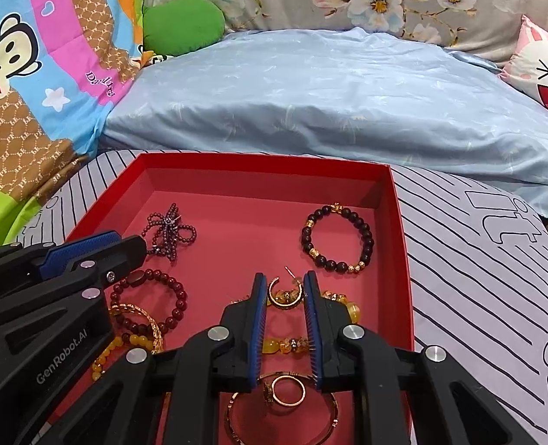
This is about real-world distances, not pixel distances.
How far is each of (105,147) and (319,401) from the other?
527mm

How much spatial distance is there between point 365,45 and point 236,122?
0.600 m

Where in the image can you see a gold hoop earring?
(285,293)

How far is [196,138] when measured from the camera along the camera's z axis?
15.54 inches

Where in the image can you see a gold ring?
(287, 391)

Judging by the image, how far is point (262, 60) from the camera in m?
0.556

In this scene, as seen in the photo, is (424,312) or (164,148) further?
(164,148)

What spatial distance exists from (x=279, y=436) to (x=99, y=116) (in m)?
0.545

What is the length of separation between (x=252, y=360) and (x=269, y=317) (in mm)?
102

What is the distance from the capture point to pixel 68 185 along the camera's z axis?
12.71 inches

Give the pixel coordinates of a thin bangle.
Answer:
(282, 423)

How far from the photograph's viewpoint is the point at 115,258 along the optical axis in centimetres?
11.4

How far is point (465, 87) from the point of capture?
0.445m

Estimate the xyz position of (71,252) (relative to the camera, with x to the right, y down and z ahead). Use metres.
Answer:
(-0.106, 0.016, 0.111)

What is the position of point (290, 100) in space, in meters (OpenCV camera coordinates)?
(0.022, -0.171, 0.351)

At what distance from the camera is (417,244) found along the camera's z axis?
19.9 centimetres

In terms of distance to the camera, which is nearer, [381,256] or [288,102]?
[381,256]

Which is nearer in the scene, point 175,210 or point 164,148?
point 175,210

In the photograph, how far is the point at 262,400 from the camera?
131 millimetres

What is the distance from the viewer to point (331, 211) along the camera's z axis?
0.230 meters
